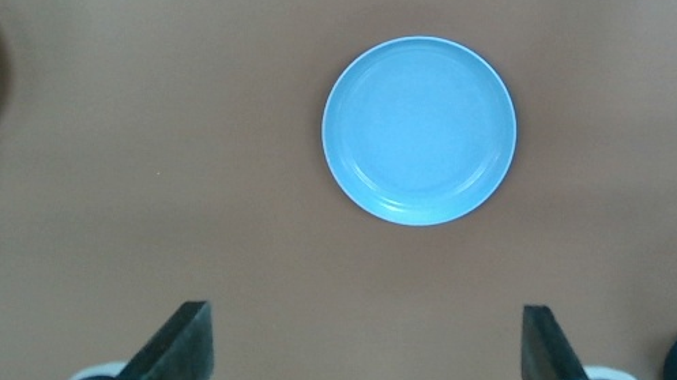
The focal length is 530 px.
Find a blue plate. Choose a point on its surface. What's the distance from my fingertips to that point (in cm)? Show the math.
Where the fingertips would meet: at (371, 318), depth ~ 16.4 cm
Blue plate: at (418, 131), depth ~ 55.4 cm
Forward = object depth - fingertip depth = 55.4 - 16.4 = 39.0 cm
Right of the fingertips ~ 2.4 cm
Down from the fingertips ~ -5.4 cm
Distance = sqrt(forward**2 + right**2 + down**2) = sqrt(39.0**2 + 2.4**2 + (-5.4)**2) = 39.4 cm
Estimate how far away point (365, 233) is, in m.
0.584
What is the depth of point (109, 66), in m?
0.552
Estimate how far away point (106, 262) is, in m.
0.596
